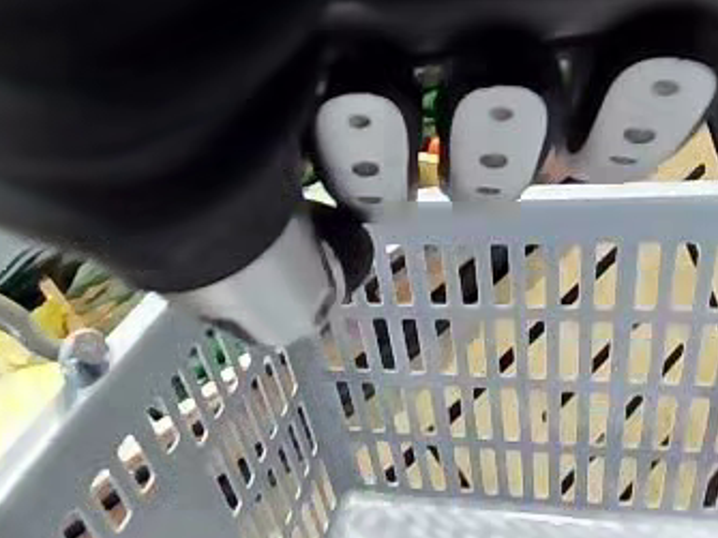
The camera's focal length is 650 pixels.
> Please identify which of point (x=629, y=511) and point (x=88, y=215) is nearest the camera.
Point (x=88, y=215)
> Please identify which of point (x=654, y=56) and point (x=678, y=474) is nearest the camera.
Point (x=654, y=56)
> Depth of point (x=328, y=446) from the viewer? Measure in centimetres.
About 36.6 centimeters
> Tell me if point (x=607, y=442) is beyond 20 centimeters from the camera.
Yes
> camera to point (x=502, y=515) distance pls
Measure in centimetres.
About 36.1 centimeters
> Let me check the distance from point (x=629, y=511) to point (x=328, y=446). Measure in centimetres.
About 16.0 centimeters
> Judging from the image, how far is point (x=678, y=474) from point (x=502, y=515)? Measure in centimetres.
About 9.3 centimeters
